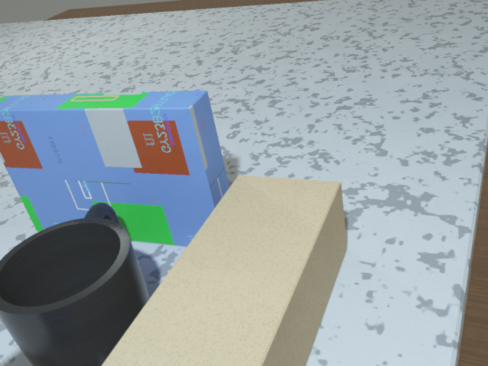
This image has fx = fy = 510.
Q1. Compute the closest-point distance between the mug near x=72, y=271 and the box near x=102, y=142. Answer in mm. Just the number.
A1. 13

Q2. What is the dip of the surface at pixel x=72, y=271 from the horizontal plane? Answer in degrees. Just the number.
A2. 88

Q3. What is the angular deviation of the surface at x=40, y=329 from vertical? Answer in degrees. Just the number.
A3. 0

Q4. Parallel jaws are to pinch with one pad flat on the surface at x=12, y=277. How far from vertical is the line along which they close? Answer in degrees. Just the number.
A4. 90

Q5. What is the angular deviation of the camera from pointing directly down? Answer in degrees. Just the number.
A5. 59

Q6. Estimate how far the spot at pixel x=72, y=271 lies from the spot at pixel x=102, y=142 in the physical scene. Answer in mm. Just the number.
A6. 80

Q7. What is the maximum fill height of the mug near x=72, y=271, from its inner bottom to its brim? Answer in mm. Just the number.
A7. 52

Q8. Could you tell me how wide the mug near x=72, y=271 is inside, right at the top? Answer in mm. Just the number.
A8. 62

